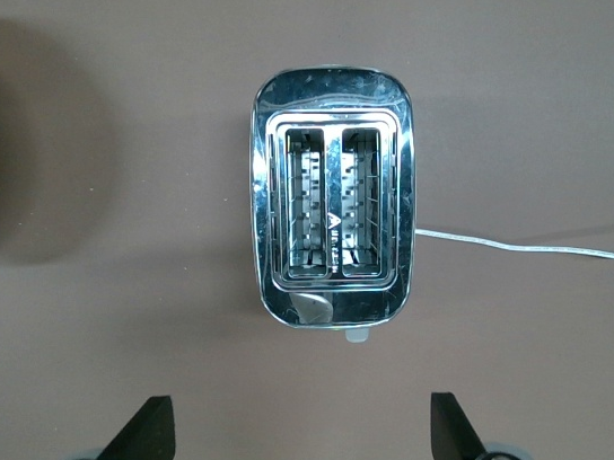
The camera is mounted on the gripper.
Q: Does the photo show a toaster?
A: yes
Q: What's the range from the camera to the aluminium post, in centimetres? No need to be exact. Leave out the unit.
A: aluminium post not visible
Q: Tell me the distance between the camera and point (544, 51). (in centimetres) No need to be exact. Leave out the unit.
A: 56
Q: Looking at this photo, what's the depth of point (287, 121), in centimetres? No need to be exact. Leave out the unit.
A: 40
